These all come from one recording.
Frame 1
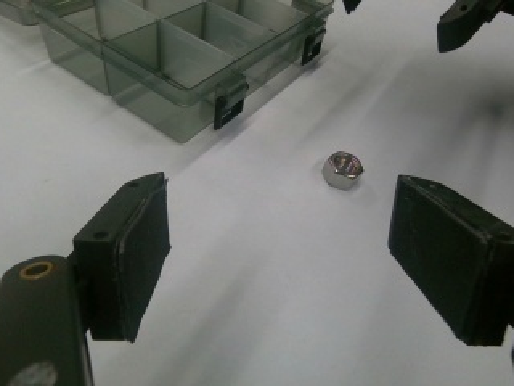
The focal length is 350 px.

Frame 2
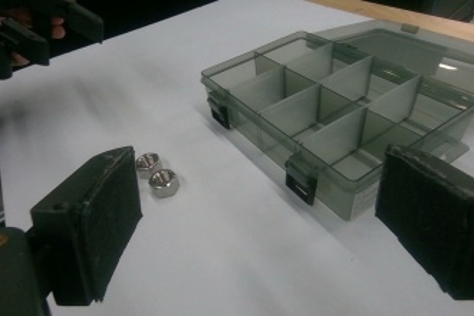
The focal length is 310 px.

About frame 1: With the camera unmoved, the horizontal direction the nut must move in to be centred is left.
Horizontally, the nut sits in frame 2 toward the left.
